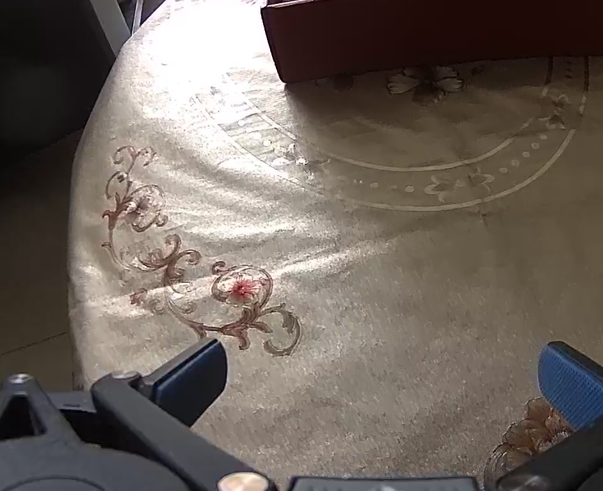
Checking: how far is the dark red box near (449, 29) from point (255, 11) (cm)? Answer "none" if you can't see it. 20 cm
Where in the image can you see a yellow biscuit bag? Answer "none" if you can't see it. none
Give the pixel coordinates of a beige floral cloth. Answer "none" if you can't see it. (378, 237)
